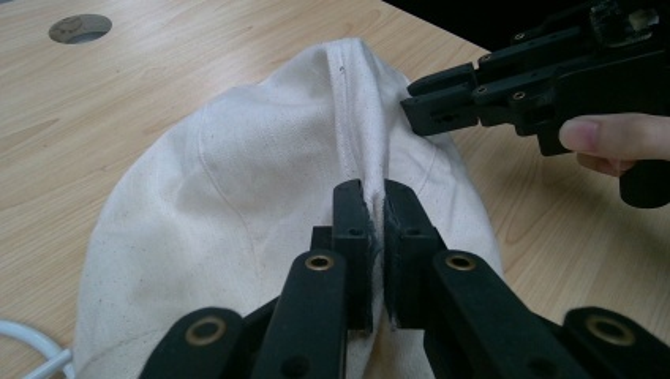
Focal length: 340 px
<question>Say the depth of the spot near [229, 182]. Give it in millimeters.</question>
<answer>166 millimeters.</answer>
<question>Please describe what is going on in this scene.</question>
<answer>A piece of off-white cloth with stitched seams lies on a light wood-grain table. Black gripper jaws at the bottom of the view are on either side of a raised fold in it. At the right, a hand holds another black gripper whose tip is at the cloth.</answer>
<question>What is the direct line distance between pixel [312, 179] and the fabric near [359, 119], in millimeters?</question>
<answer>42 millimeters.</answer>
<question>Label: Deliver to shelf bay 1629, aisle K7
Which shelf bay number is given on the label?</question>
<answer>Bay 1629</answer>
<question>Give me the depth of the fabric near [359, 119]. Give it in millimeters.</question>
<answer>132 millimeters.</answer>
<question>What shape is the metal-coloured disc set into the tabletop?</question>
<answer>It looks like an oval from this angle, as a round disc would when seen at a slant.</answer>
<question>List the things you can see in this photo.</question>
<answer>There is an off-white cloth item, a wood-grain table, black gripper jaws, a second black gripper, part of a hand, a white cable and an oval disc in the tabletop.</answer>
